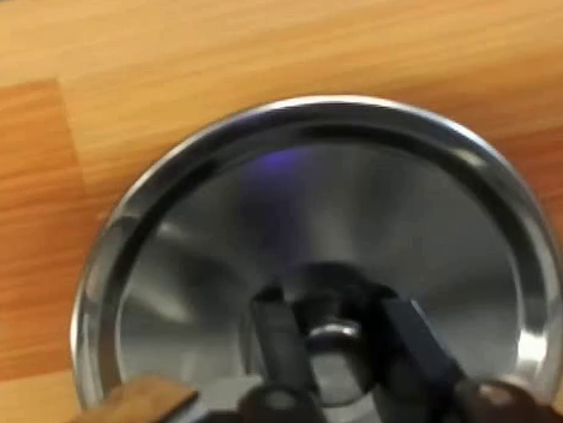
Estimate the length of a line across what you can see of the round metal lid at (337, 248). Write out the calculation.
Physical span ~ 9.0 cm
Opposite edges: (90, 252), (558, 245)
Span in the image = sqrt((558 - 90)**2 + (252 - 245)**2) = 468 px
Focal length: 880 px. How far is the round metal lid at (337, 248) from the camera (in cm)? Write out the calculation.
Depth = focal length * physical span / span in the image = 880 * 9.0 / 468 = 16.9 cm
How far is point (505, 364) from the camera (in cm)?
17.7
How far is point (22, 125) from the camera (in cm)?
17.6
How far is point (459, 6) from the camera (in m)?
0.163
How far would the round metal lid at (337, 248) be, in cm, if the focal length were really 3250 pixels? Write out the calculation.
Depth = focal length * physical span / span in the image = 3250 * 9.0 / 468 = 62.5 cm
